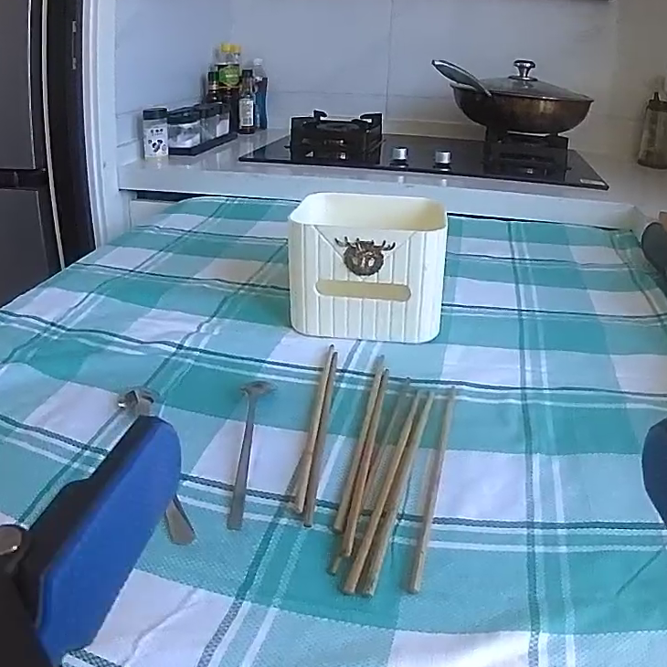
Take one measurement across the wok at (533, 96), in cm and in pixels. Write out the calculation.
True size ~ 28.6 cm
Endpoints: (454, 96), (587, 96)
Apparent size = 587 - 454 = 133 px
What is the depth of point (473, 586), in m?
0.297
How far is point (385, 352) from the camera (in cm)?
56.3
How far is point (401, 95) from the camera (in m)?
1.499
